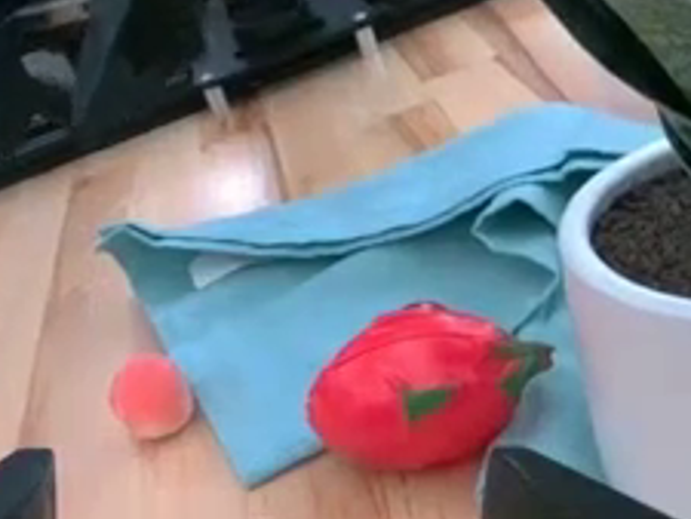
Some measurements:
How distant is the surface at (228,185) from the surface at (538,241)?
9.4 in.
Is the distance from the camera to the surface at (538,241) greater than the distance to the surface at (228,185)? Yes or no?
No.
Given the surface at (655,320) and the surface at (529,216), return the one closer to the camera.
The surface at (655,320).
Which is closer: the surface at (136,66), the surface at (354,256)?
The surface at (136,66).
